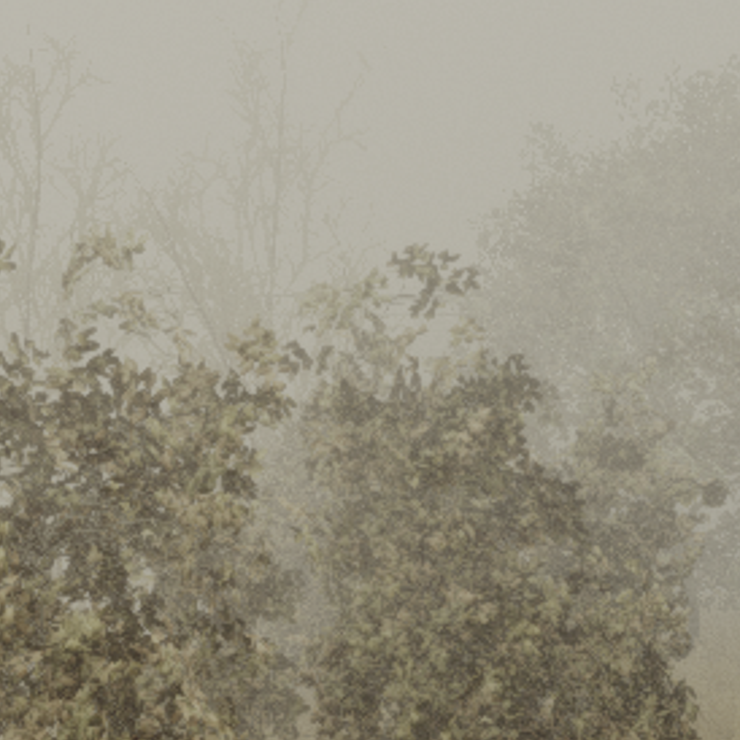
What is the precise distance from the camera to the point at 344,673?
968 cm

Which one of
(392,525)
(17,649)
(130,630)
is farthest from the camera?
(392,525)

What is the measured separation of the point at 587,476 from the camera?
43.9ft

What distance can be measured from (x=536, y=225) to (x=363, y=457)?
11.7 metres

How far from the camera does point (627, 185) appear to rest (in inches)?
826

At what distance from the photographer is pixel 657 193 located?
66.5 feet

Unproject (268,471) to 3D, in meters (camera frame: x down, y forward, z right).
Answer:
(1.94, 16.81, -2.01)

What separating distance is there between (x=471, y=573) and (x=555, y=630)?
1.07 meters

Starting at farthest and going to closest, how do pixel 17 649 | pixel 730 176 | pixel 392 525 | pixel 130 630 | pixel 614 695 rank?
1. pixel 730 176
2. pixel 392 525
3. pixel 614 695
4. pixel 130 630
5. pixel 17 649

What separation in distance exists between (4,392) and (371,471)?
15.3ft

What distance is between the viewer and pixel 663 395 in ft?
66.7

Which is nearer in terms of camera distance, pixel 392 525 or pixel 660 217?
pixel 392 525

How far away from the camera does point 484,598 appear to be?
986 cm

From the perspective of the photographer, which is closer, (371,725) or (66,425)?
(66,425)

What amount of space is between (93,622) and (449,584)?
16.0 feet

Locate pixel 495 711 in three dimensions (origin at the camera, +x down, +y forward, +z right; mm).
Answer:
(3640, 9637, 1308)

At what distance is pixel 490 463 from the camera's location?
870 centimetres

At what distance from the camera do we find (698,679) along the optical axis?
1804 cm

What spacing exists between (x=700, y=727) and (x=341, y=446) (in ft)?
28.7

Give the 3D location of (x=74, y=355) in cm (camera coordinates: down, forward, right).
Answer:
(-11, 607, -214)

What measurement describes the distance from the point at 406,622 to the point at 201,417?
316cm

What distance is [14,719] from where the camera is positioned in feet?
21.0

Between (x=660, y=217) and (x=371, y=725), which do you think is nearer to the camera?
(x=371, y=725)
